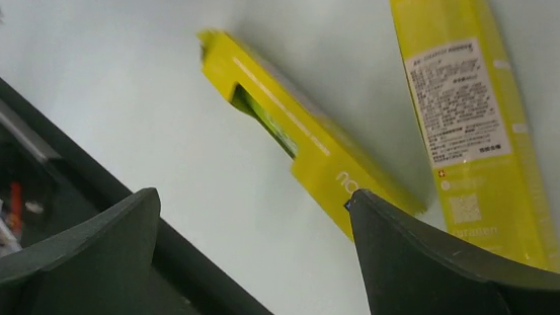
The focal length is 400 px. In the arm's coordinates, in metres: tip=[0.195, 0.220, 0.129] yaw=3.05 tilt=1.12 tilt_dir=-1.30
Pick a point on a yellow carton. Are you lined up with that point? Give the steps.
Yellow carton: pixel (458, 66)
Where the gripper would land, going straight down: (336, 197)
Gap right in the image ≈ 0.062 m
Gap up in the image ≈ 0.059 m
Image right, in the arm's axes = (cos(yaw), sin(yaw)) = (cos(3.05), sin(3.05)) = (-0.996, 0.091)
Image up, in the arm's axes = (-sin(yaw), cos(yaw)) = (-0.091, -0.996)
Move = gap right · image right + gap up · image up = 0.062 · (-0.996, 0.091) + 0.059 · (-0.091, -0.996) = (-0.067, -0.053) m
Goal = tip + move = (0.195, 0.220) + (-0.067, -0.053) = (0.128, 0.167) m
Distance to move = √((-0.067)² + (-0.053)²) = 0.085 m
Lined up (within 0.02 m)? 0.085 ≥ 0.02, so no
